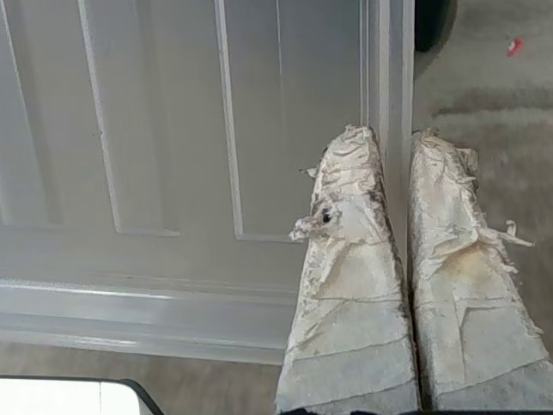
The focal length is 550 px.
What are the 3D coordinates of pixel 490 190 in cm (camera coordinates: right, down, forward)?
(35.6, -2.8, 88.2)

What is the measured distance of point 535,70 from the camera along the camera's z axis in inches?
41.35

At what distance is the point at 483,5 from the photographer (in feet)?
3.988

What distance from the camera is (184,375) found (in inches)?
30.30

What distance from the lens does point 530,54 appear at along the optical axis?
3.554ft

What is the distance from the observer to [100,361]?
78.2 centimetres

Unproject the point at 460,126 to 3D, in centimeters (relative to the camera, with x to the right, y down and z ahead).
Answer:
(34.0, -14.8, 98.0)

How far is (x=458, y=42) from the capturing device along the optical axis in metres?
1.138

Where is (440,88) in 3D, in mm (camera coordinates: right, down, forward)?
(326, -234, 1053)

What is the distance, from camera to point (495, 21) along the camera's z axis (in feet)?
3.825

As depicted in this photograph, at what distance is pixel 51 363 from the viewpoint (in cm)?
79.6

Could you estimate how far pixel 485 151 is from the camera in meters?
0.933
